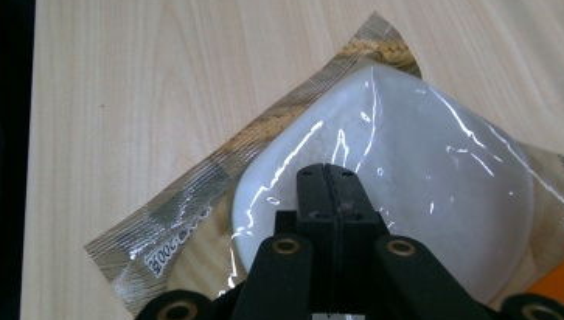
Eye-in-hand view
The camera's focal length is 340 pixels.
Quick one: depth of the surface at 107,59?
About 16.7 cm.
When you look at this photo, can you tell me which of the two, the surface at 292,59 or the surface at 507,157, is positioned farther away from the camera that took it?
The surface at 292,59.
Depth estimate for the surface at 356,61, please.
About 15.3 cm.
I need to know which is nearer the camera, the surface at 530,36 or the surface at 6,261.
The surface at 530,36.
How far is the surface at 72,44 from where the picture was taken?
About 17.2 cm.
